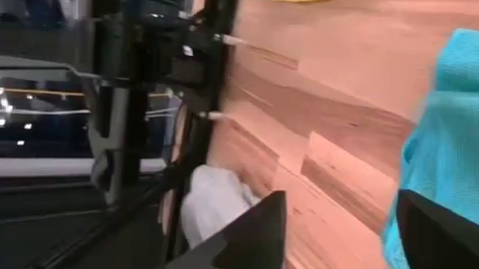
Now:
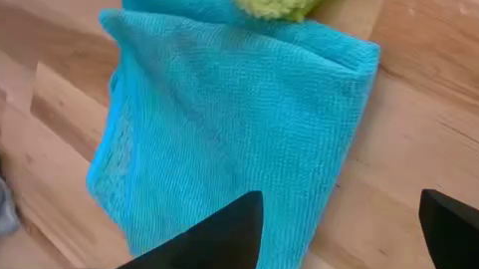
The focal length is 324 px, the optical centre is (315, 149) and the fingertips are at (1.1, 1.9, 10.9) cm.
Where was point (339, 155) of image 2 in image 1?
out of view
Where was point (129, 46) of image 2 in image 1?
[449, 124]
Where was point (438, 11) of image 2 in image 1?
out of view
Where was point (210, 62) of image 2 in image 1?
out of view
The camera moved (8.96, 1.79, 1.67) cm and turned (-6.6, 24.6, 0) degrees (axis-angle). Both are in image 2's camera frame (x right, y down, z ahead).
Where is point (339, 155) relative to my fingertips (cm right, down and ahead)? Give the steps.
Match in image 1: out of view, so can't triangulate
Estimated depth ~ 12.9 cm
Right of the camera = (x - centre x) * depth / focal length = (339 - 315) * 12.9 / 324 = 1.0 cm
Down from the camera = (y - centre y) * depth / focal length = (155 - 149) * 12.9 / 324 = 0.2 cm
From the fingertips = (right, down, depth) - fingertips = (1.0, 0.2, 12.9) - (1.1, 1.9, 10.9) = (-0.1, -1.7, 2.0) cm
Would the fingertips close on that exact spot? no
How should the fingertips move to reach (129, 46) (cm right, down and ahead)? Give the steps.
Match in image 1: (449, 124)
Lens distortion: small
Without the rotation = (449, 124) rotated by (6.6, -24.6, 0) degrees = (304, 89)
Shift in x = 304 - 129 = 175 px
Pixels from centre = 304 - 315 = -11 px
Depth = (focal length * move right - pixels from centre * move ahead) / shift = (324 * 8.96 - (-11) * 1.67) / 175 = (2903.04 - (-18.37)) / 175 = 2921.41 / 175 = 16.7 cm
Right of the camera = (x - centre x) * depth / focal length = (129 - 315) * 16.7 / 324 = -9.6 cm
Down from the camera = (y - centre y) * depth / focal length = (46 - 149) * 16.7 / 324 = -5.3 cm
From the fingertips = (right, down, depth) - fingertips = (-9.6, -5.3, 16.7) - (1.1, 1.9, 10.9) = (-10.7, -7.2, 5.8) cm
Would the fingertips close on that exact spot? no
